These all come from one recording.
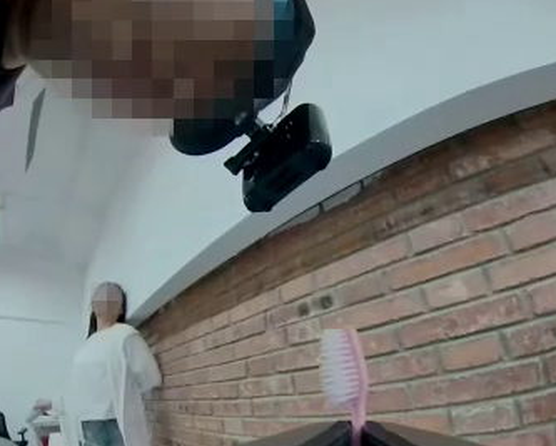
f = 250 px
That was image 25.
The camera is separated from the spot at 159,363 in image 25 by 1155 millimeters.
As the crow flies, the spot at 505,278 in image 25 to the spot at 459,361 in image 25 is 164 millimeters.
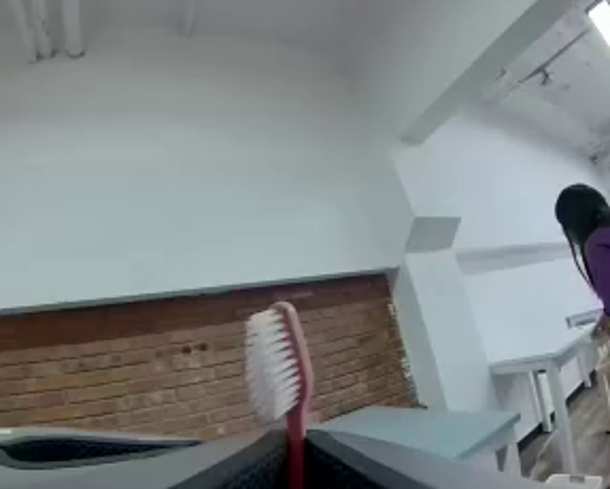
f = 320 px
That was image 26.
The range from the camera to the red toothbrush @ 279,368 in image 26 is 98 millimeters.
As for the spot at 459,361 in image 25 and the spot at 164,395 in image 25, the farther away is the spot at 164,395 in image 25.
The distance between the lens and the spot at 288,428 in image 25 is 502 millimeters.
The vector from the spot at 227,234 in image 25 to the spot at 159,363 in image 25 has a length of 920 millimeters.
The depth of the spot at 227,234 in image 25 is 695 millimeters.
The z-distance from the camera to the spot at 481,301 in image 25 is 307 millimeters.
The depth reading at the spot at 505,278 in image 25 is 292 millimeters.
